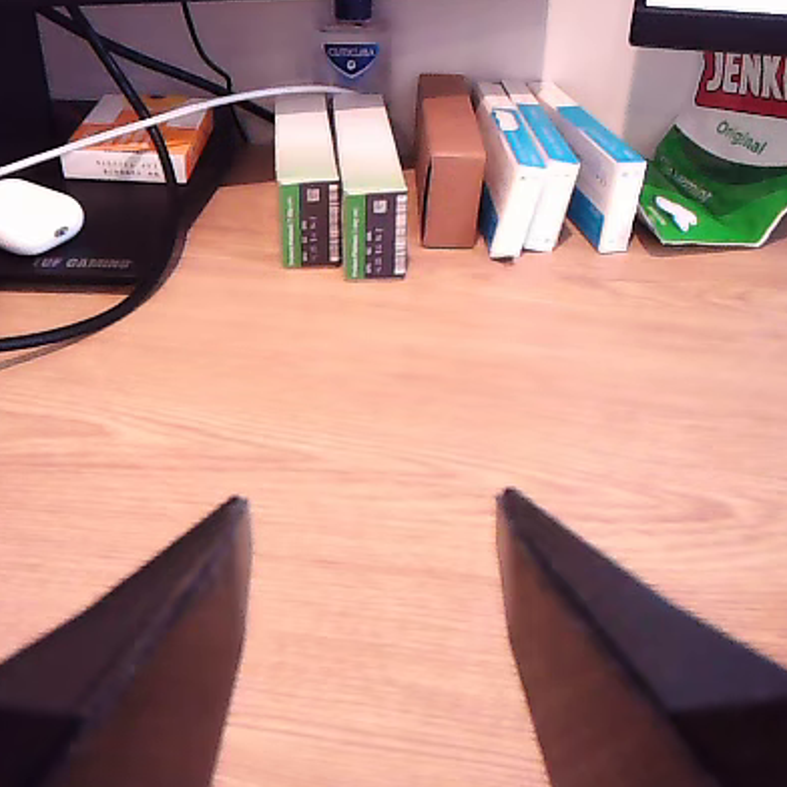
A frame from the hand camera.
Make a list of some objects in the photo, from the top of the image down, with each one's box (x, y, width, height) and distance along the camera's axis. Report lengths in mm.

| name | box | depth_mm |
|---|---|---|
| brown box | [416, 74, 70, 175] | 475 |
| blue and white box | [502, 80, 78, 173] | 470 |
| blue and white box | [534, 82, 112, 171] | 485 |
| blue and white box | [474, 82, 72, 177] | 467 |
| green and white box | [275, 94, 66, 173] | 463 |
| green and white box | [333, 94, 75, 185] | 448 |

